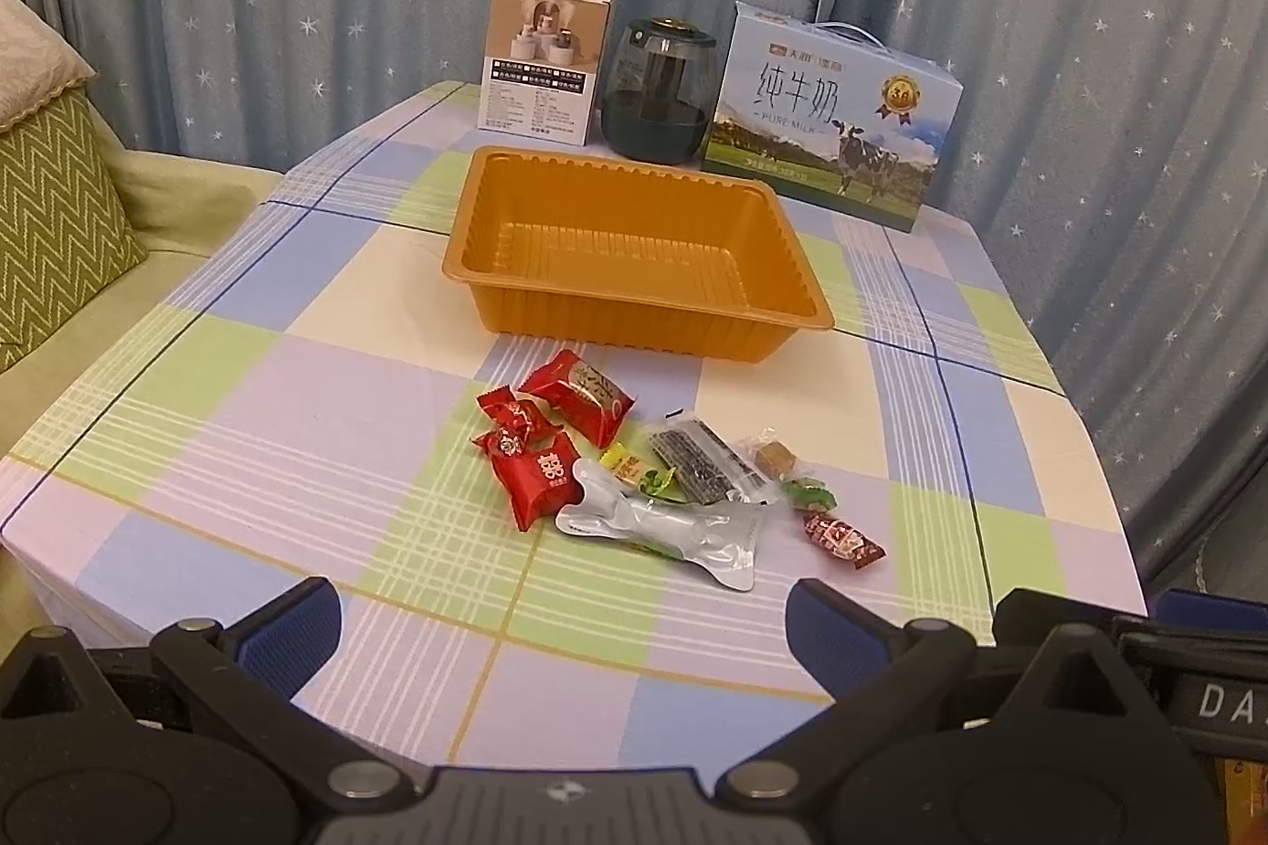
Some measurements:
Input: Is the arm more likely to bump nearby things while moving the red packet located at (x=569, y=382) than while moving the orange tray located at (x=564, y=246)?
Output: No
Input: Is this statement false or true: the red packet located at (x=569, y=382) is larger than the orange tray located at (x=564, y=246) in real life?
Output: False
